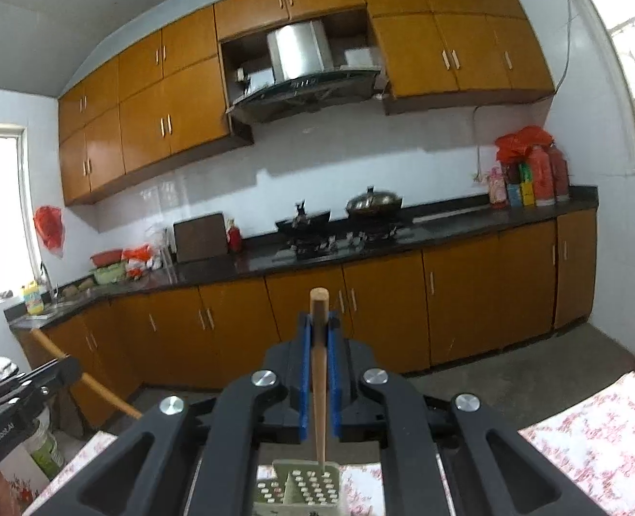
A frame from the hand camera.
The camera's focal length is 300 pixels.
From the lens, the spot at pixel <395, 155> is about 1.759 m away.
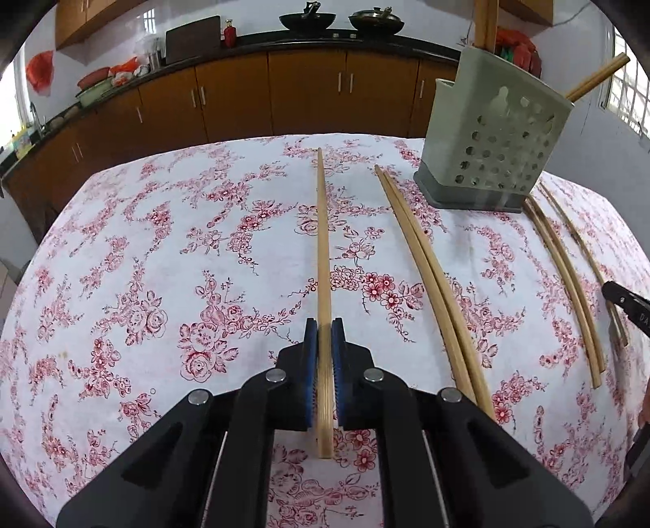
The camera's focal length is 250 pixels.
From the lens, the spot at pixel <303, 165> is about 0.236 m away.
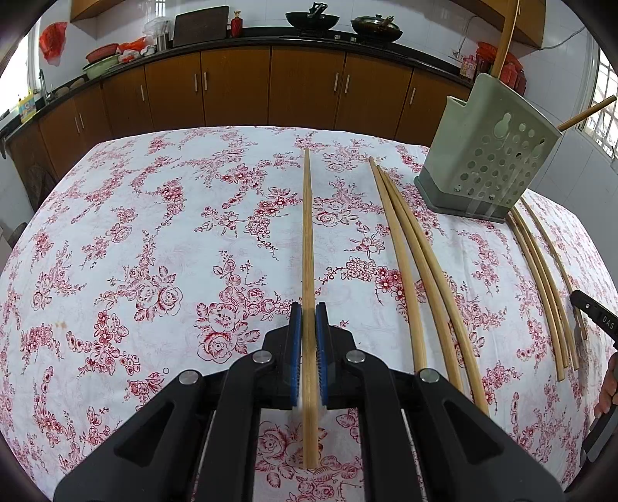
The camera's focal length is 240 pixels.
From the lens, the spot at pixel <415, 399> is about 0.062 m away.
